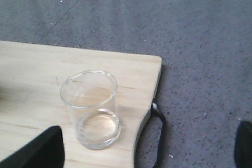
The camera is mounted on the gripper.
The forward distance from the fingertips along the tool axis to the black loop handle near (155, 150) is 12 centimeters.
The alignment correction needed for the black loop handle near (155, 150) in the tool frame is 0 centimeters right and 10 centimeters down.
